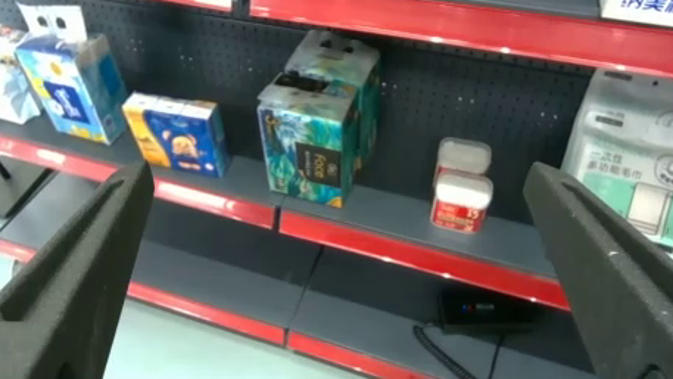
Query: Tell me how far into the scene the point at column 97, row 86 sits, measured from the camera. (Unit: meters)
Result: 0.826 m
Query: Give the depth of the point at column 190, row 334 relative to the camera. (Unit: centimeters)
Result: 118.4 cm
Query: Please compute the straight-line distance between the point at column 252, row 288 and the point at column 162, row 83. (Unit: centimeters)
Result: 49.8 cm
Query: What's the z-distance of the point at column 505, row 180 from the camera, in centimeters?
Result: 87.4 cm
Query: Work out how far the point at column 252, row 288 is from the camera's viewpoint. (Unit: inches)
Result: 42.0 in
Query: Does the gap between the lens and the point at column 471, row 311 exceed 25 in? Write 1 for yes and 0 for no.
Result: 1
